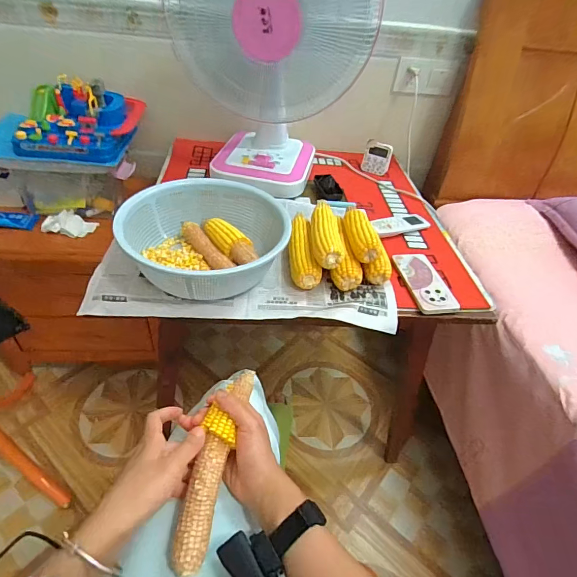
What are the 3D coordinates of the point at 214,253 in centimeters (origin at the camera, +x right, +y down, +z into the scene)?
(-13.5, -6.4, 68.7)

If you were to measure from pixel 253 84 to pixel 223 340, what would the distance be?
2.696 feet

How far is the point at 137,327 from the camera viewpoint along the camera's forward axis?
1.259 meters

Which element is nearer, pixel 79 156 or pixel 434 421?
pixel 79 156

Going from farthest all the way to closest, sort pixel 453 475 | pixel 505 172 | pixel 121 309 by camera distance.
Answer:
1. pixel 505 172
2. pixel 453 475
3. pixel 121 309

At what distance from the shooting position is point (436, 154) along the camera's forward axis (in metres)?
1.194

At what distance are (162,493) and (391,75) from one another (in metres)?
1.174

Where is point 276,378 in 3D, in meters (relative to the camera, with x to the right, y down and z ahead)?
(-0.042, 0.311, 1.320)

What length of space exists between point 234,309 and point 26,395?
970mm

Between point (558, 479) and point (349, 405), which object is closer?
point (558, 479)

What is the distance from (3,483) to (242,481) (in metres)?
0.930

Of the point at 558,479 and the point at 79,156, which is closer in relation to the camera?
the point at 558,479

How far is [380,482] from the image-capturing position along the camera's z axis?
1.066 m

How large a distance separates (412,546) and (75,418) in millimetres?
1000

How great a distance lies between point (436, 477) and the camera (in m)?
1.050

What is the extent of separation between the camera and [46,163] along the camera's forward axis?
0.926 m

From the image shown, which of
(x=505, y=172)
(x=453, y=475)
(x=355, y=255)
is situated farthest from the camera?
(x=505, y=172)

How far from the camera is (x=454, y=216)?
43.25 inches

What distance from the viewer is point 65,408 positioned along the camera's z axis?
115.9 centimetres

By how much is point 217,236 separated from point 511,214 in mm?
864

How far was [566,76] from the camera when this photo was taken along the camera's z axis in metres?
1.032

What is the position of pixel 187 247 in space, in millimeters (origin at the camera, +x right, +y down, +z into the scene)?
(-196, -80, 738)

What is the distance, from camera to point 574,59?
101.2 cm
